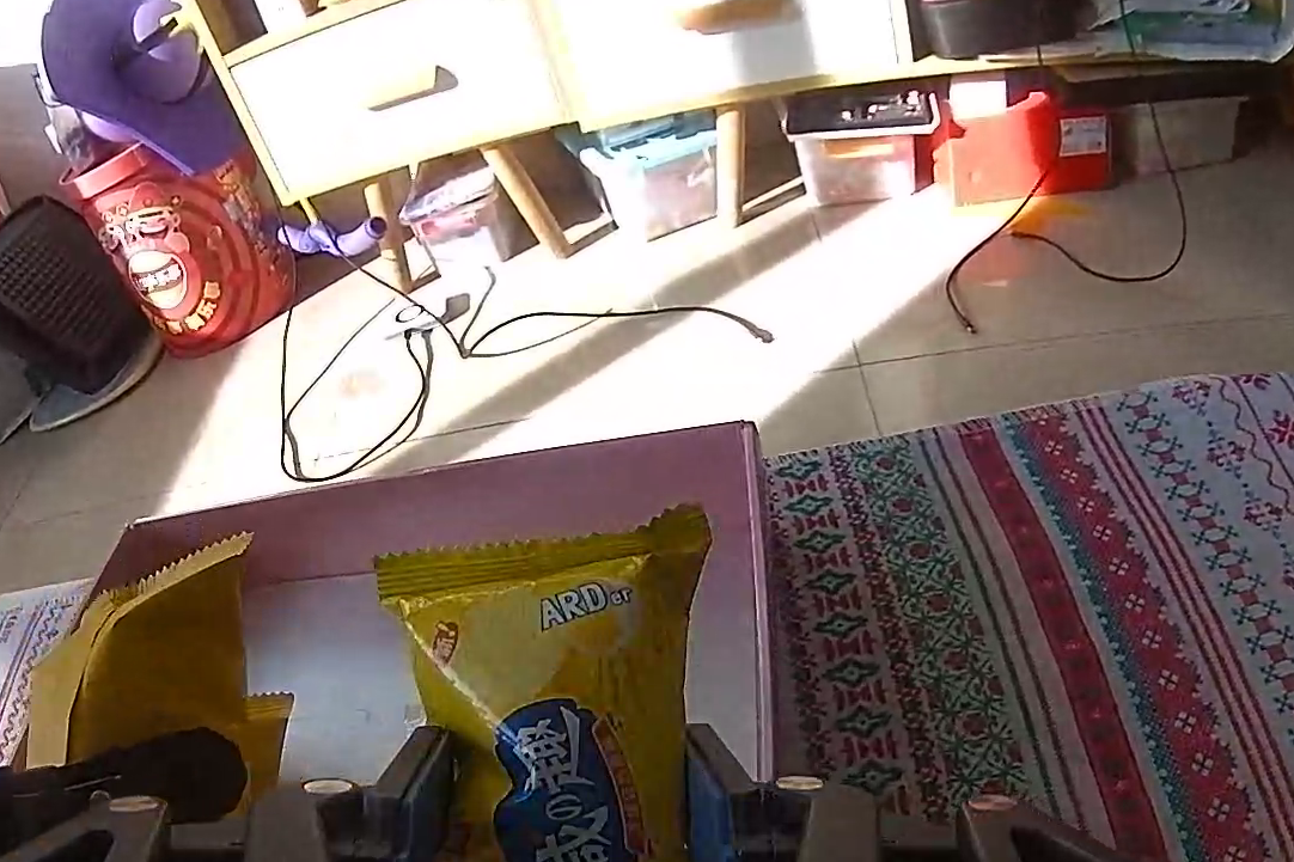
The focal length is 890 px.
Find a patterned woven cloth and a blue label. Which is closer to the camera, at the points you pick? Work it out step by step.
Patterned woven cloth: pixel (1167, 639), depth ≈ 21.4 cm
Blue label: pixel (565, 815), depth ≈ 11.9 cm
Depths: 11.9 < 21.4
Closer to the camera: blue label
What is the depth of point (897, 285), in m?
0.88
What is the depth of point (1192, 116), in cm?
81.3
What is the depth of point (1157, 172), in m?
0.88
